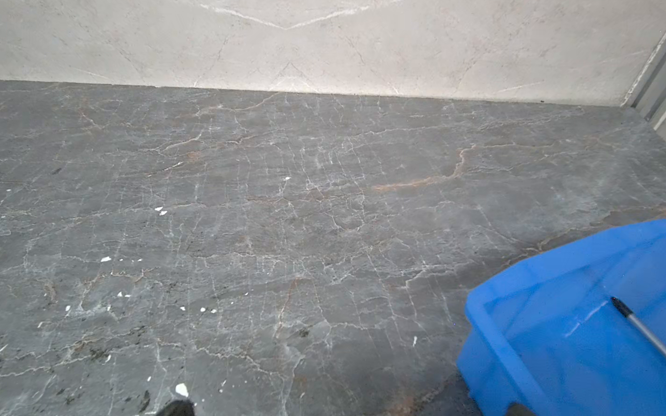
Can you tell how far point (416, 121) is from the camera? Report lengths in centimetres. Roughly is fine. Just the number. 35
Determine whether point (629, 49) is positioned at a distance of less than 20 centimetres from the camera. No
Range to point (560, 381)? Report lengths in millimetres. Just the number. 158
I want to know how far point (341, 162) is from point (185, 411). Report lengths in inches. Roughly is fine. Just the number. 10
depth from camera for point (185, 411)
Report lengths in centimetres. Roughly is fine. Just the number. 9
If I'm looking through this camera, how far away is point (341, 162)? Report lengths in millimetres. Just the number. 307
